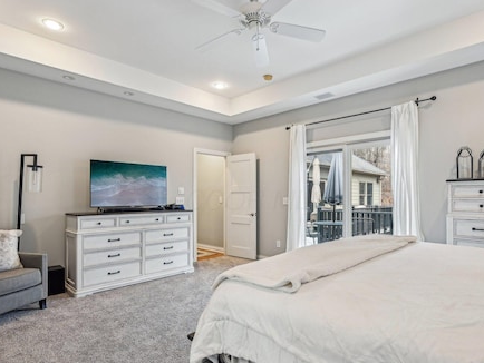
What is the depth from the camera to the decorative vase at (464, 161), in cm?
357.2
